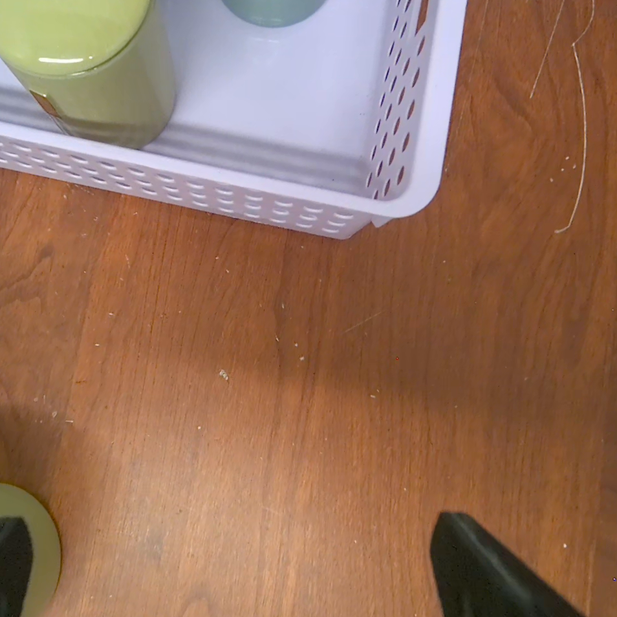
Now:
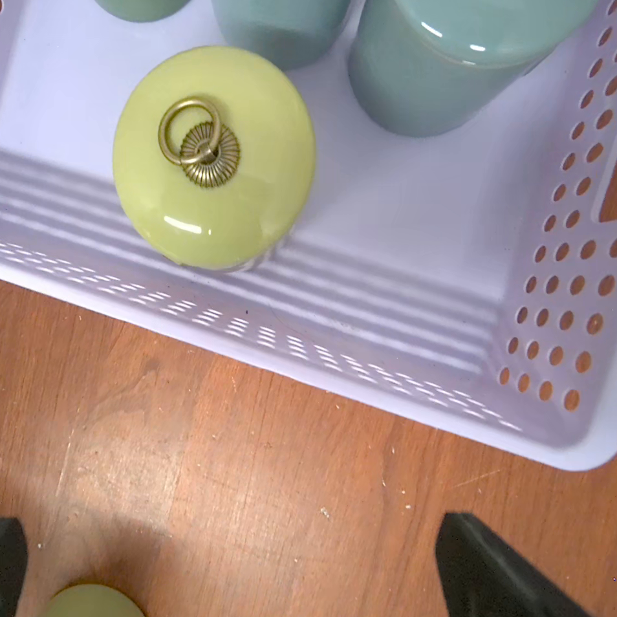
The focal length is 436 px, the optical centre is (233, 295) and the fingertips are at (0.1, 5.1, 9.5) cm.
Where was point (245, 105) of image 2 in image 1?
out of view
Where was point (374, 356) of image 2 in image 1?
[256, 203]
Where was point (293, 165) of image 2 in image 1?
out of view
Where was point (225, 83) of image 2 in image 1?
out of view
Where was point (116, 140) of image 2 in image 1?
out of view
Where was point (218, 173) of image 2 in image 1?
out of view
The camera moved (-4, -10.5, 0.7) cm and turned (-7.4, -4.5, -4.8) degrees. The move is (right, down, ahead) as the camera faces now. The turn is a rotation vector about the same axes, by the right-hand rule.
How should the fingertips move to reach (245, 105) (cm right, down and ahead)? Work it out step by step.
Match in image 1: out of view, so can't triangulate
Depth by eye: about 15.7 cm
Right of the camera: about 0.4 cm
Down from the camera: about -6.4 cm
Offset = (right, down, depth) - fingertips = (0.4, -6.4, 15.7) - (0.1, 5.1, 9.5) = (0.3, -11.5, 6.2) cm
Between the fingers? no
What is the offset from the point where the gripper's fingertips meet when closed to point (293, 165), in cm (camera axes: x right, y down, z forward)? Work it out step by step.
Match in image 1: out of view, so can't triangulate
Depth by eye: about 16.0 cm
Right of the camera: about 2.2 cm
Down from the camera: about -4.5 cm
Offset = (right, down, depth) - fingertips = (2.2, -4.5, 16.0) - (0.1, 5.1, 9.5) = (2.1, -9.6, 6.5) cm
Between the fingers? no
